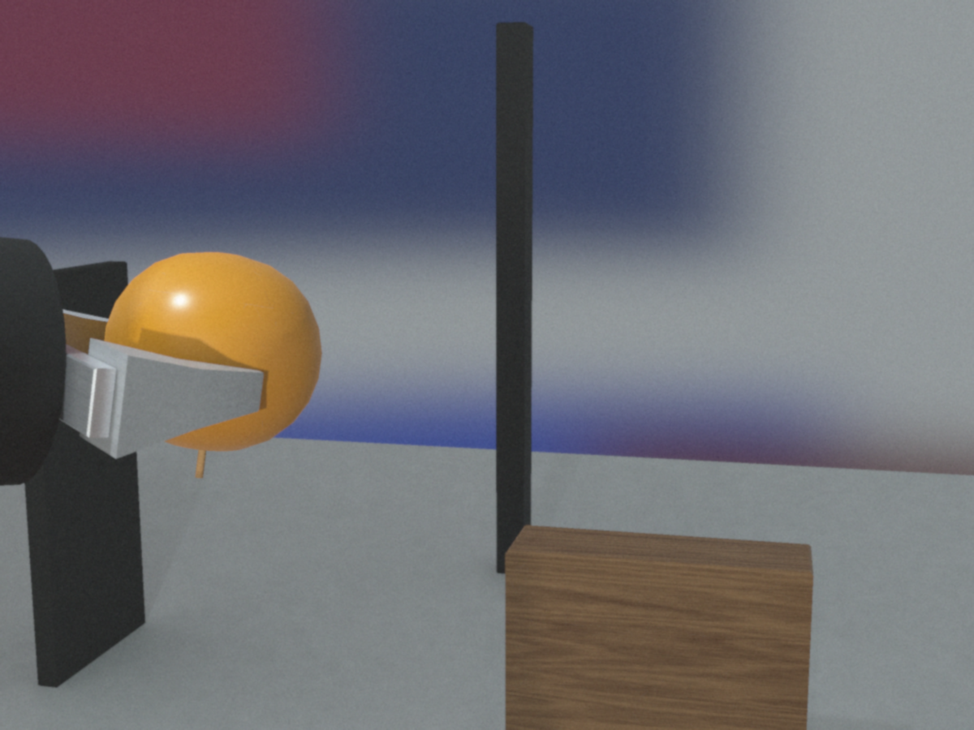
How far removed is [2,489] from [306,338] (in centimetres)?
403.4

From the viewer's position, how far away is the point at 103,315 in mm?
2654

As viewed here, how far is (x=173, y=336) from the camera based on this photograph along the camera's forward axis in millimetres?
347

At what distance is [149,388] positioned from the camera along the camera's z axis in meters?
0.310

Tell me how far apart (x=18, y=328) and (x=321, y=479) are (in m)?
3.922

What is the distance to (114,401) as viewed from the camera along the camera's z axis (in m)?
0.306

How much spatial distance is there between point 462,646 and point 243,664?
485 mm

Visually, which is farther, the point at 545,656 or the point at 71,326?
the point at 545,656

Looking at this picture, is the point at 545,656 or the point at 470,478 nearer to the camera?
the point at 545,656

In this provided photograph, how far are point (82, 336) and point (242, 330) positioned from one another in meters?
0.067

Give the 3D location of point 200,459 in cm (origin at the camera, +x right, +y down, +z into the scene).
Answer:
(-9.0, 3.0, 38.2)

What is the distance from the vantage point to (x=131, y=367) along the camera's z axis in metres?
0.303

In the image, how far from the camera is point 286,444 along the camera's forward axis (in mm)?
4706

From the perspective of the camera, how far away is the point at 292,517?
3738 mm

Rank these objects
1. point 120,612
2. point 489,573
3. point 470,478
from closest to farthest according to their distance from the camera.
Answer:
point 120,612
point 489,573
point 470,478

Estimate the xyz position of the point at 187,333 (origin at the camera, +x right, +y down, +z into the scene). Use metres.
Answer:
(-0.085, -0.009, 0.347)

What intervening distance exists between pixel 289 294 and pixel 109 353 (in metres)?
0.071

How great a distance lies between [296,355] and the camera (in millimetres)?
362

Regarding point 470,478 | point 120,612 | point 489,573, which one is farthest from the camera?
point 470,478

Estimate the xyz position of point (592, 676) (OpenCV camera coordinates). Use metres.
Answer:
(0.139, 0.410, 1.604)

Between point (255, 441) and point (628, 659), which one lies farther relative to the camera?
point (628, 659)

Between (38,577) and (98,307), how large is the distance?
1.905 feet

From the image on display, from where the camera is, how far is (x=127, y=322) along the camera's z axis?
35.4cm
